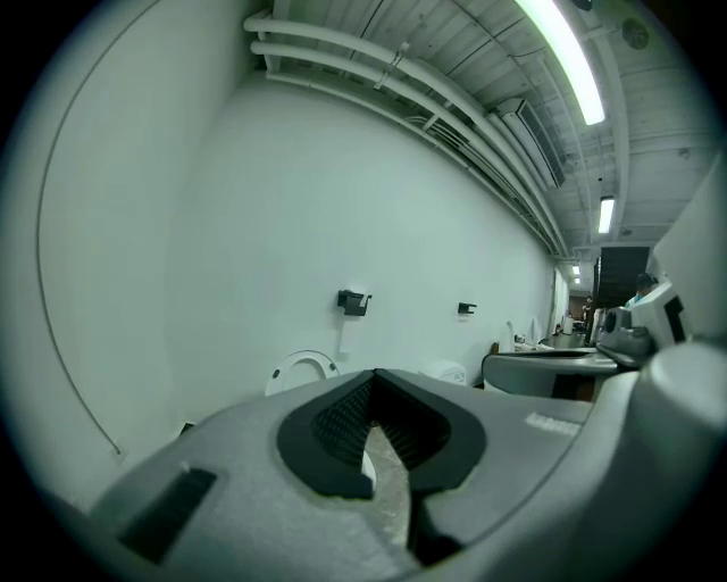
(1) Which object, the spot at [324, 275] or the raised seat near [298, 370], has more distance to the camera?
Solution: spot at [324, 275]
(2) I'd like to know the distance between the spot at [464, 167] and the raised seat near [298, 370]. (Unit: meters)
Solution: 2.19
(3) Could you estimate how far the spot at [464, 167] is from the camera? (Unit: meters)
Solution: 1.40
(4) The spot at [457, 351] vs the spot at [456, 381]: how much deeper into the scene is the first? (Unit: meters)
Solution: 0.42
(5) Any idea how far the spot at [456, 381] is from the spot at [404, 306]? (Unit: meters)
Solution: 0.68
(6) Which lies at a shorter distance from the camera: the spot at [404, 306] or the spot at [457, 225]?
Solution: spot at [404, 306]
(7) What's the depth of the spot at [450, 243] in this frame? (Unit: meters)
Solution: 1.38
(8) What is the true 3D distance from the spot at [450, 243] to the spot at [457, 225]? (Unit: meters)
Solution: 0.22
